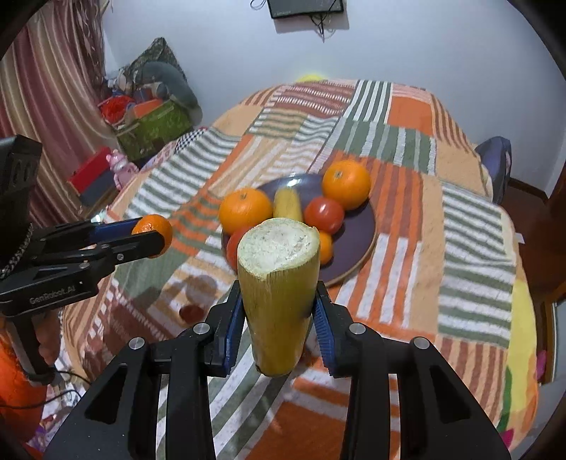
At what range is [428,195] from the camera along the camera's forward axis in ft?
0.86

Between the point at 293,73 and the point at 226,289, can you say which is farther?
the point at 293,73

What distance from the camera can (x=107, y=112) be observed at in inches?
42.74

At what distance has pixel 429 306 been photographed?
176mm

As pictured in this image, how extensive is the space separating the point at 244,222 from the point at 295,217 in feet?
0.19

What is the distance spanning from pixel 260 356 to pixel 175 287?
17.2 centimetres

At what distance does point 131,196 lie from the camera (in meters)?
0.37

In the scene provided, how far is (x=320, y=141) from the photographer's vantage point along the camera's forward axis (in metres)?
0.39

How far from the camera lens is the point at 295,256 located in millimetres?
85

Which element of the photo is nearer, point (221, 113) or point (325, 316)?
point (325, 316)

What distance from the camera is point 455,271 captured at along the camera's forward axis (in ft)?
0.60

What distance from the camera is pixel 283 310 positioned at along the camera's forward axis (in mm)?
91

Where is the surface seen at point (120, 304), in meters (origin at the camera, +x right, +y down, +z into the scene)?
(-0.213, 0.096, 0.231)

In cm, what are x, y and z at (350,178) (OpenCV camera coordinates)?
(8.6, -6.6, 23.9)

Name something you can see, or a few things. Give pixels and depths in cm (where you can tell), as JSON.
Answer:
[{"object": "green box", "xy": [155, 130], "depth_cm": 119.9}, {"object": "striped curtain", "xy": [46, 105]}]

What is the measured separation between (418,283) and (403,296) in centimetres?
2.3

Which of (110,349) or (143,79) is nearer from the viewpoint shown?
(110,349)

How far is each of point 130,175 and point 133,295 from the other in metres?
0.85
